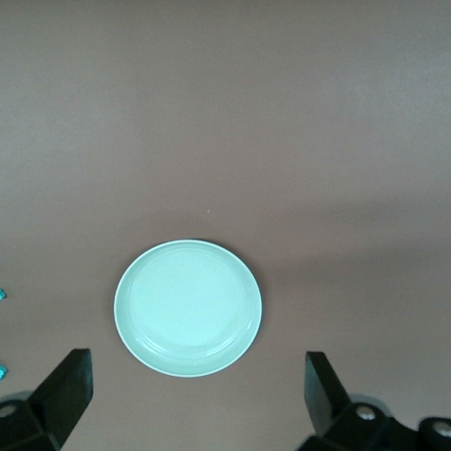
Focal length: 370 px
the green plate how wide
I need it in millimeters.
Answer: ~199 millimetres
